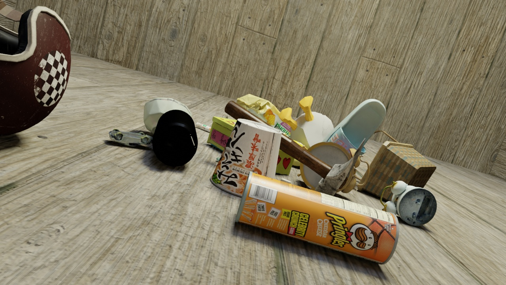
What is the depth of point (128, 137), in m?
0.73
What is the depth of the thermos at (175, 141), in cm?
73.5
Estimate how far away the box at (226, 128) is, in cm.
92.5
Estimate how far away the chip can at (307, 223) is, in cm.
51.9
